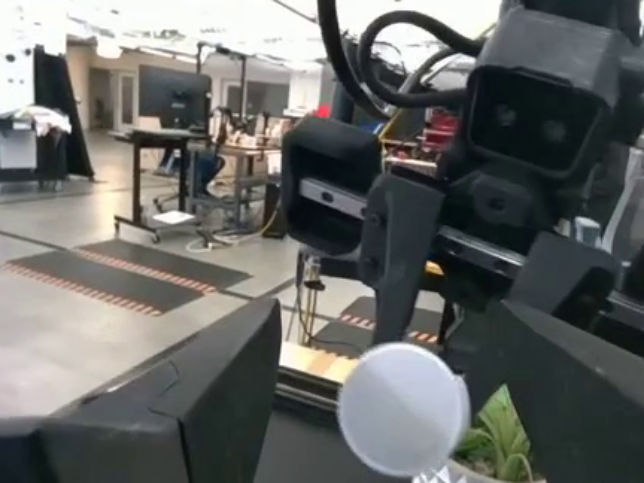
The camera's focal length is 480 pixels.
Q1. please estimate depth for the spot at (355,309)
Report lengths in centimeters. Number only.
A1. 310.5

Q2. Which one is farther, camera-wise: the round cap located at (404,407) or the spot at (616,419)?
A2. round cap located at (404,407)

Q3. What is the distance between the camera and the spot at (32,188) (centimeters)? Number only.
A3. 541.0

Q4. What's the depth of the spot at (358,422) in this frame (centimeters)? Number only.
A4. 9.0

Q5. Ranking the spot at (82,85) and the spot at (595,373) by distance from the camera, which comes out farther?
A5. spot at (82,85)

